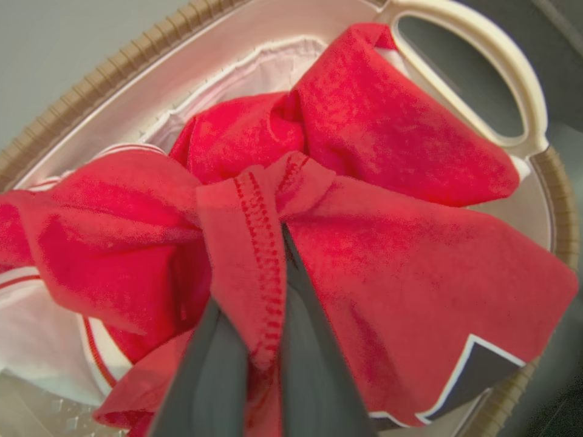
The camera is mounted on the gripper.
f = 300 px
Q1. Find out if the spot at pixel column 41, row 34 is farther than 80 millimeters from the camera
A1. Yes

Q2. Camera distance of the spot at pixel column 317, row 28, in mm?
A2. 188 millimeters

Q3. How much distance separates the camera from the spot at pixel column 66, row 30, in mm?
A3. 200 millimeters

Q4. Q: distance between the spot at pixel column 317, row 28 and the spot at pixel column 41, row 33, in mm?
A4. 205 millimeters

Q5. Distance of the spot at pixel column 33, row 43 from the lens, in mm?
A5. 192 millimeters

